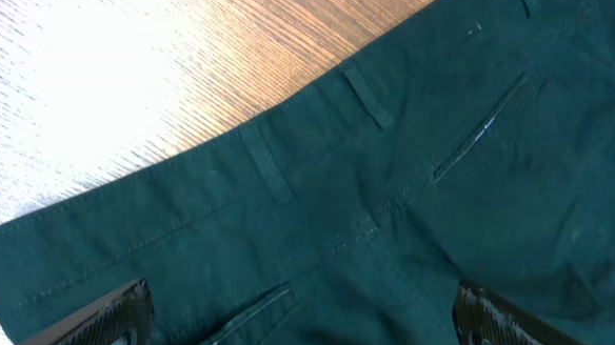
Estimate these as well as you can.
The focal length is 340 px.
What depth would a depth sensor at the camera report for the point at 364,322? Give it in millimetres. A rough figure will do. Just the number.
225
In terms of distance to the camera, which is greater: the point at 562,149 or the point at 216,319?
point at 562,149
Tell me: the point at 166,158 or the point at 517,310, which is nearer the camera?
point at 517,310
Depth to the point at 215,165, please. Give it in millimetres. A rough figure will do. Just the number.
198
